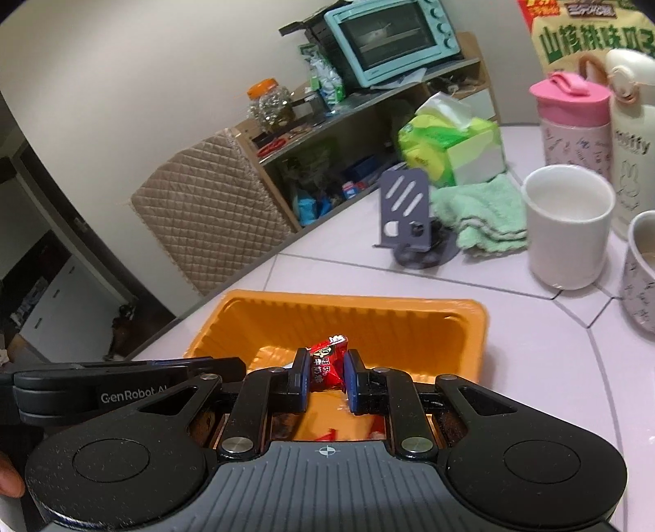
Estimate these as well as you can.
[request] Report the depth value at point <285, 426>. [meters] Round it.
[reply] 0.24 m from the camera.
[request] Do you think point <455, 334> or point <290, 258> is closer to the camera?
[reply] Pretty sure it's point <455, 334>.
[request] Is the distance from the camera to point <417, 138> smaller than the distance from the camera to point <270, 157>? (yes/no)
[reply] Yes.
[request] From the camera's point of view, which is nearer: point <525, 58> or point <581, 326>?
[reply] It's point <581, 326>.
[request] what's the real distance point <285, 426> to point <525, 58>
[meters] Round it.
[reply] 1.16 m
